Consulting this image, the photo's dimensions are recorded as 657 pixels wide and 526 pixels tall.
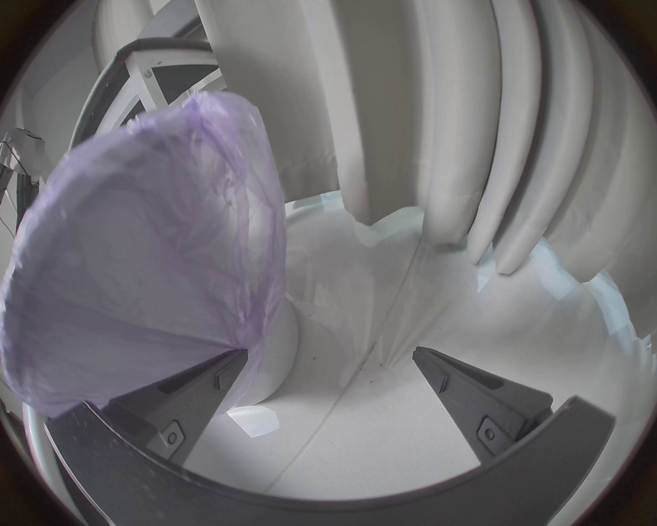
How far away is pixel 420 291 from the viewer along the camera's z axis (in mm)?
222

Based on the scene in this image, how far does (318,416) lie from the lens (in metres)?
0.163

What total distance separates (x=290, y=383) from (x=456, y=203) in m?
0.290

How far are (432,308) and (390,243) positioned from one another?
122 mm

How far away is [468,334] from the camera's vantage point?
17.3 centimetres

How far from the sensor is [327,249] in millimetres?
305

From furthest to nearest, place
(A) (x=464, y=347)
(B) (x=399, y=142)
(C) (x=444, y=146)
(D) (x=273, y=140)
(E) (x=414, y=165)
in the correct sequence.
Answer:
(D) (x=273, y=140)
(E) (x=414, y=165)
(B) (x=399, y=142)
(A) (x=464, y=347)
(C) (x=444, y=146)

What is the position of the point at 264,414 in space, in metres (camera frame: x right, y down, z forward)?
(-0.079, 0.188, 0.172)

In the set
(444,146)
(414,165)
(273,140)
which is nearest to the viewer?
(444,146)

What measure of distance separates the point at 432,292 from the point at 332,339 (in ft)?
0.486

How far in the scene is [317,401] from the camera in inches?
6.84

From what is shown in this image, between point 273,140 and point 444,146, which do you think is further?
point 273,140

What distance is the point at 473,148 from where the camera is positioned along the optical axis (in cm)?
11.6

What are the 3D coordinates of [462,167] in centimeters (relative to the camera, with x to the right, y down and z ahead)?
(13.5, -9.6, 13.5)

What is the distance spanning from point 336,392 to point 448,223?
9.59 inches

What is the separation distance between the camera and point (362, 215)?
274mm

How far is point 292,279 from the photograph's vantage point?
0.933ft

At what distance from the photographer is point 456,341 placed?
17.3 cm

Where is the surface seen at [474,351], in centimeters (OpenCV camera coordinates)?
(17.7, 10.4, 15.9)

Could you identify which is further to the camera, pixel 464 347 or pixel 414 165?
pixel 414 165

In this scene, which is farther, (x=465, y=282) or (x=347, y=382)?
(x=465, y=282)

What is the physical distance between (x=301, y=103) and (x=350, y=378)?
41.3cm
